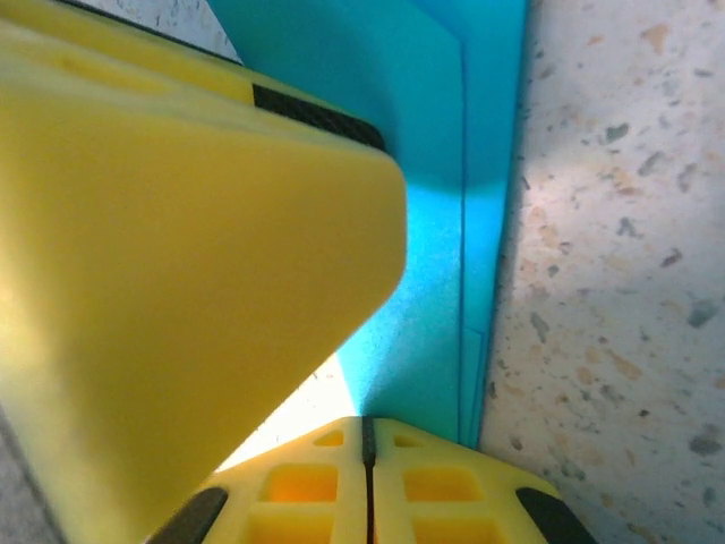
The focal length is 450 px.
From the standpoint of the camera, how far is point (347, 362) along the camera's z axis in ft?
0.303

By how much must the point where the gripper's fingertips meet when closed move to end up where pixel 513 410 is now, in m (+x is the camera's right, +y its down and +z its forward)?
(0.023, -0.013, -0.022)

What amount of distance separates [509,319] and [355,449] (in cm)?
3.3

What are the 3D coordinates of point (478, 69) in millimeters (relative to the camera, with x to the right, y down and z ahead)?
(16, -28, 60)

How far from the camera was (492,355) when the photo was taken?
0.072 metres

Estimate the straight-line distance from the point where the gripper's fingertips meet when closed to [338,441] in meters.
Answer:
0.015

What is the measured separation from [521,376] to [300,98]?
0.177 ft

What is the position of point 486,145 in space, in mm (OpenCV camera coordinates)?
(17, -18, 62)

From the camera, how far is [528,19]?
5.7 cm

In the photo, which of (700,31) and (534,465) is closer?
(700,31)

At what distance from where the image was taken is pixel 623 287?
0.056 m

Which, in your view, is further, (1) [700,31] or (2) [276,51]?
(2) [276,51]

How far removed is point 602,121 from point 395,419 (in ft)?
0.204

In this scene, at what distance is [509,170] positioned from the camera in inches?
2.43

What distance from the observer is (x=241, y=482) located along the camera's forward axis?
0.064 metres

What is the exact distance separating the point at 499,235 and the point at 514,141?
13 mm

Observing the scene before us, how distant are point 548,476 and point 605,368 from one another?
0.022 metres

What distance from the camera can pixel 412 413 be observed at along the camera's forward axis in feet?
0.276

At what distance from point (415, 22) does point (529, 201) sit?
3.0 centimetres

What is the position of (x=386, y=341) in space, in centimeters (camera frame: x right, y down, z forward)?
(0.4, 1.2, 8.4)

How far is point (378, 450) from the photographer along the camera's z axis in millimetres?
74

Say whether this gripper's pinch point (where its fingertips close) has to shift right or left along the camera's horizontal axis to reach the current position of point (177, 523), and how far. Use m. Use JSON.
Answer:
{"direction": "left", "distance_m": 0.025}

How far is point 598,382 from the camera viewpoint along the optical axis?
0.061 metres

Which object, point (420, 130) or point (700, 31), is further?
point (420, 130)
